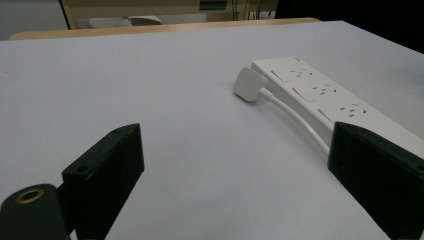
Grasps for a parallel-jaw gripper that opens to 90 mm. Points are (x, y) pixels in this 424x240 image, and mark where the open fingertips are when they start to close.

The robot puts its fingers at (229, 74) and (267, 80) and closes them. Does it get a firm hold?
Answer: No

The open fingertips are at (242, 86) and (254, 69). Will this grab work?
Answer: Yes

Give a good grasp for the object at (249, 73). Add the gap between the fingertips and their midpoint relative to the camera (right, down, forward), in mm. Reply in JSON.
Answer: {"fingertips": [[244, 89], [262, 71]], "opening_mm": 55, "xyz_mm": [52, -50, 268]}

